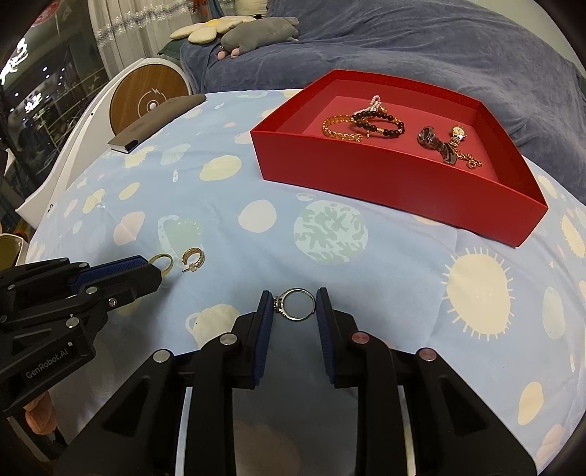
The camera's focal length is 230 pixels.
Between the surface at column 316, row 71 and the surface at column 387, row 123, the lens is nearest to the surface at column 387, row 123.
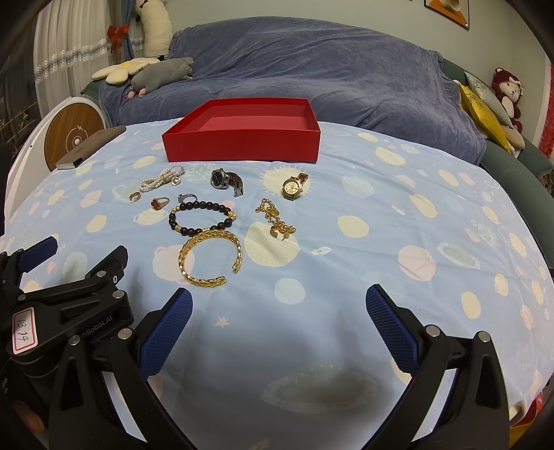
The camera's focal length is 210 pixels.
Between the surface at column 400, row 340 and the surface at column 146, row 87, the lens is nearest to the surface at column 400, row 340.
